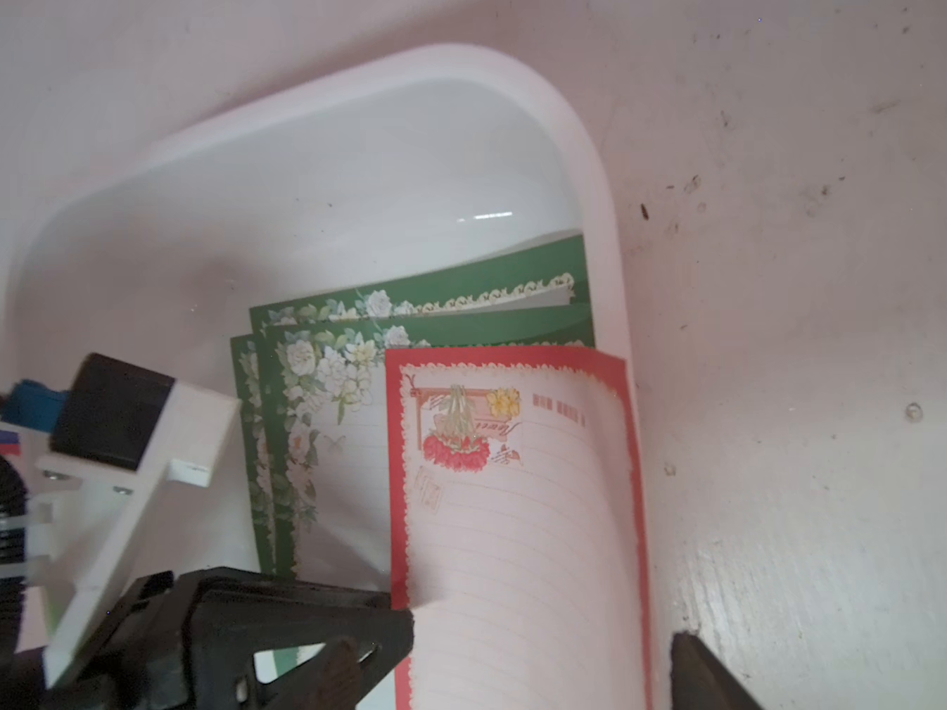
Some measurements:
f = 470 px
The red sheet located at <524, 519>: how far in front of the fingers, along the direction the hand points? Reply in plain English.
For the fingertips to be even with the red sheet located at <524, 519>, the arm must advance 9.1 cm.
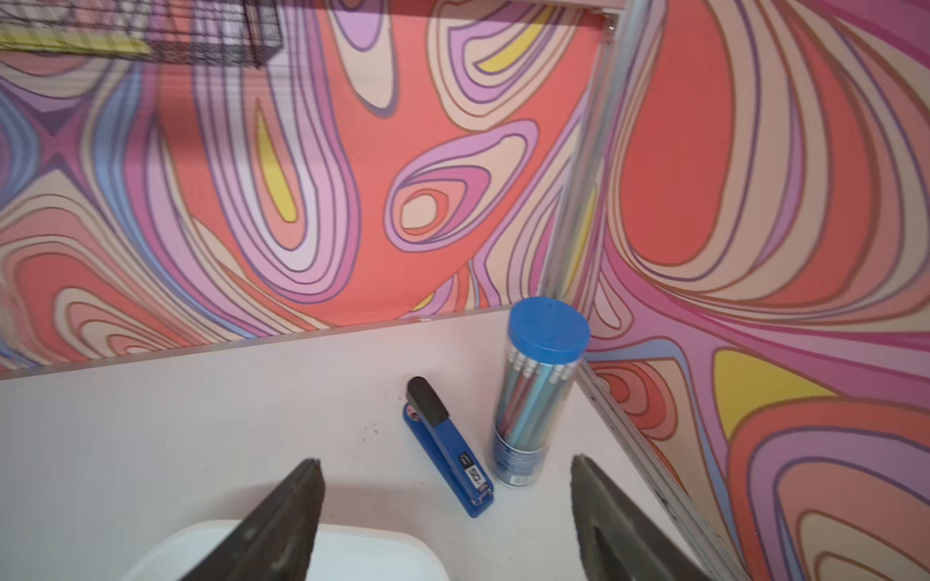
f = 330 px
The box located at <372, 553>: how far in front of the fingers, along the direction the hand points? Reply in plain English.
For the fingertips to be even with the box located at <372, 553>, the arm must advance 8.3 cm.
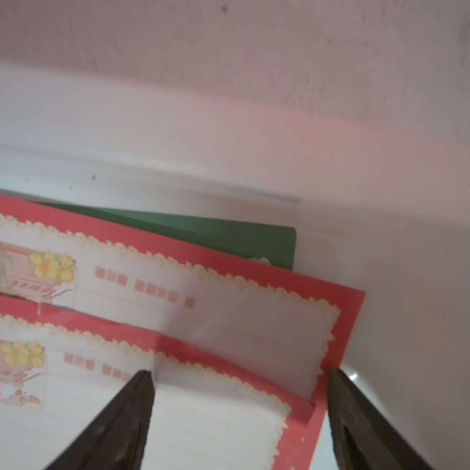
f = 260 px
The green sheet located at <224, 235>: how far in front of the fingers, along the direction the hand points? Reply in plain English.
For the fingertips to be even with the green sheet located at <224, 235>, the arm must advance 2.4 cm.
